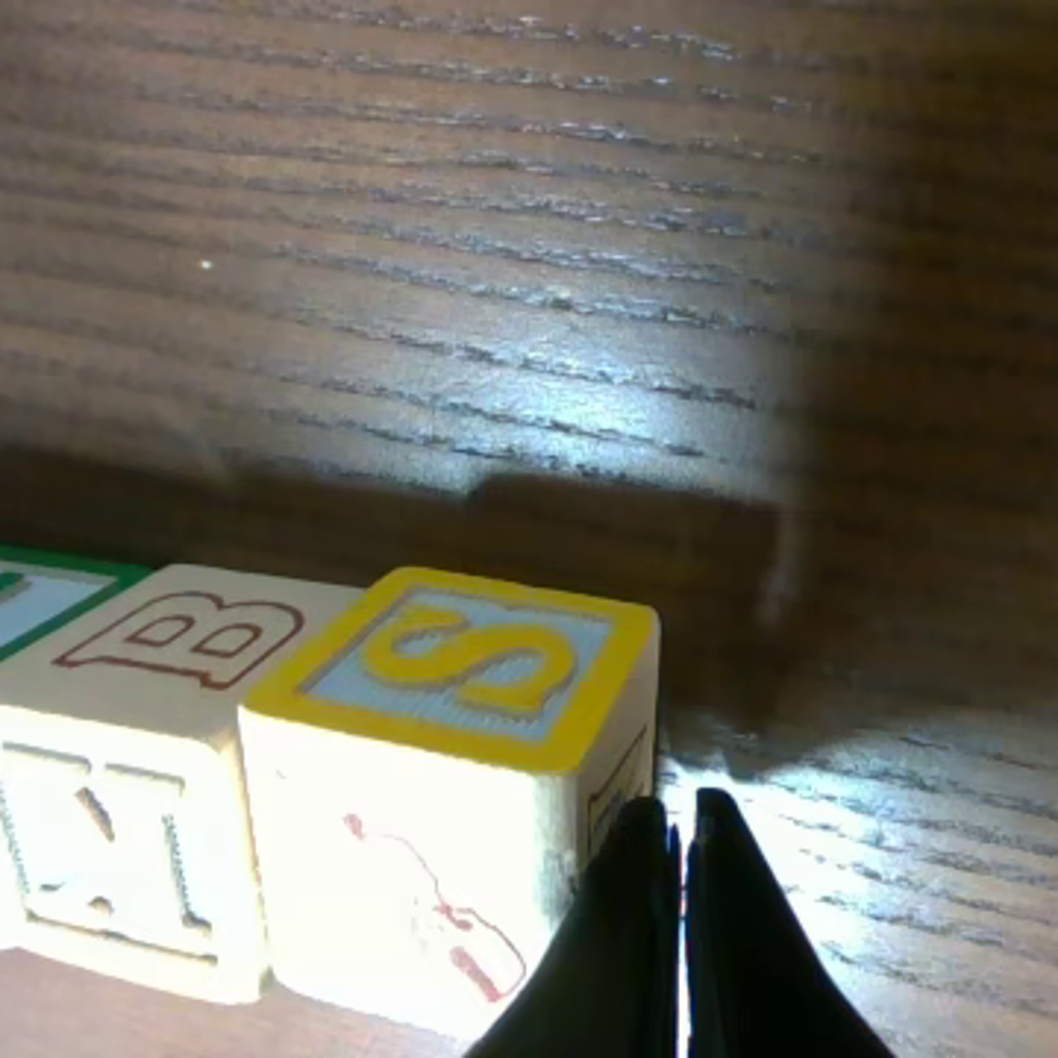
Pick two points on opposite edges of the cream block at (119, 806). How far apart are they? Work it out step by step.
Real span ≈ 4.1 cm
Endpoints: (81, 966), (178, 569)
Apparent span = √((178 − 81)² + (966 − 569)²) = 409 px
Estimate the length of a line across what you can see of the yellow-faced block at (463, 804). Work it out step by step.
Real span ≈ 3.0 cm
Endpoints: (247, 768), (604, 829)
Apparent span = √((604 − 247)² + (829 − 768)²) = 362 px
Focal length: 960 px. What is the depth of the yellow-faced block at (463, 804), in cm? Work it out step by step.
Depth = focal length × real span ÷ apparent span = 960 × 3.0 ÷ 362 = 8.0 cm
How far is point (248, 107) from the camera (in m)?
0.089
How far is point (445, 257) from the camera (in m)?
0.090
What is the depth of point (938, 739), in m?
0.096
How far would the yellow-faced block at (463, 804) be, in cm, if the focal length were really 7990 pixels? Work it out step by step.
Depth = focal length × real span ÷ apparent span = 7990 × 3.0 ÷ 362 = 66.2 cm
